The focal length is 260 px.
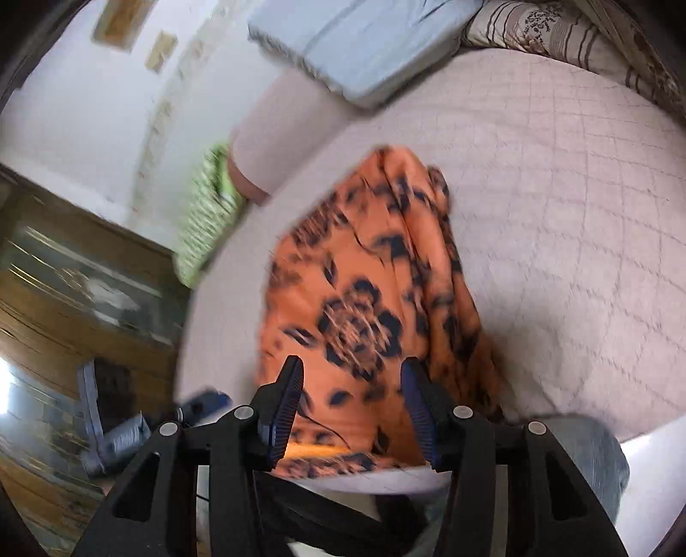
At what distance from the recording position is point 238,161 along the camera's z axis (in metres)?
0.677

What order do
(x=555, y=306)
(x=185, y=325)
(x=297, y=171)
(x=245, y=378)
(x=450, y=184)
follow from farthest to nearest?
(x=185, y=325) > (x=297, y=171) > (x=245, y=378) > (x=450, y=184) > (x=555, y=306)

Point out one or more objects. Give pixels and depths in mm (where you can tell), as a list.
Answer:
- orange floral garment (365, 317)
- quilted bed (558, 214): 151 mm

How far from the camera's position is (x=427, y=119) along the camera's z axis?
0.323 meters

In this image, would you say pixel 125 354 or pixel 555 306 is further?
pixel 125 354

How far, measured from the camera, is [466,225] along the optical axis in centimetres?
22.0

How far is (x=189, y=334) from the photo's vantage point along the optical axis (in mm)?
872

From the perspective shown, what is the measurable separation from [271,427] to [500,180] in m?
0.261

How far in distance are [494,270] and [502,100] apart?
0.801 feet

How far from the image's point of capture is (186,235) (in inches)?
33.01

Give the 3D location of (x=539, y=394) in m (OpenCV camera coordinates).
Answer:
(0.126, 0.068, 0.128)

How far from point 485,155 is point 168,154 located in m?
1.229

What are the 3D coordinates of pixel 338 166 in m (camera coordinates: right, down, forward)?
(-0.016, -0.243, 0.472)

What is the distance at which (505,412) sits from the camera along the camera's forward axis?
0.143 m

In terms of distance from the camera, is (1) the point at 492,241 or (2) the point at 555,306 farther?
(1) the point at 492,241

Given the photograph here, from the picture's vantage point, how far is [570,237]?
140mm

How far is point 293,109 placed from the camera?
526 mm

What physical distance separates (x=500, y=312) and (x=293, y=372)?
0.152 meters
